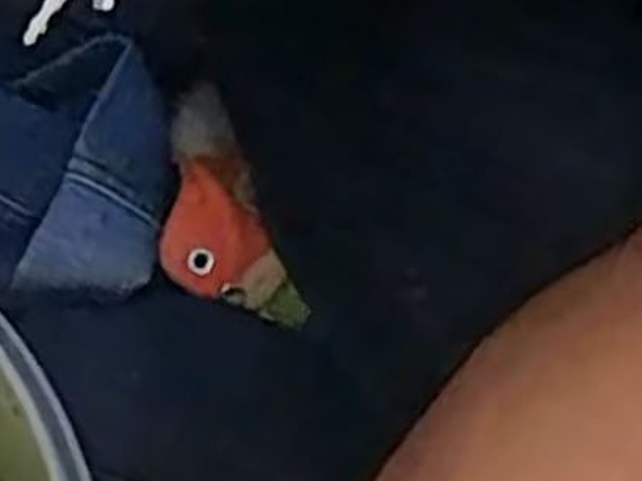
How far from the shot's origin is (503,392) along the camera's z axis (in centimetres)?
32.8

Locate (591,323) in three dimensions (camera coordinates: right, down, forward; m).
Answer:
(0.073, 0.023, 0.344)

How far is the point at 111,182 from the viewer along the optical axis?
50.2 centimetres

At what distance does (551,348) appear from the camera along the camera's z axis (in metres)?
0.340

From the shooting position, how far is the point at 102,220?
0.493 m

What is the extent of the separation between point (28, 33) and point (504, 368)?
0.272m

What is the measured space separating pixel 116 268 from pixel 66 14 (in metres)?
0.112

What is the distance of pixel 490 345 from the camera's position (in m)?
0.363

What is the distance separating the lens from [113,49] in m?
0.523

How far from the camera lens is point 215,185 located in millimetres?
526

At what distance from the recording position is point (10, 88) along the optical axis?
1.677 ft

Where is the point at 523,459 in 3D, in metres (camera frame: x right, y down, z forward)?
(0.049, 0.053, 0.305)

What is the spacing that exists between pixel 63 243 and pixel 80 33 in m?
0.095

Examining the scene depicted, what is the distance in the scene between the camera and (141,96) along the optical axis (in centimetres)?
52.3

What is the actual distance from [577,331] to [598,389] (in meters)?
0.024

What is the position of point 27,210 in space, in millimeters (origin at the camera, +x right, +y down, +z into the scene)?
(-121, -12, 504)
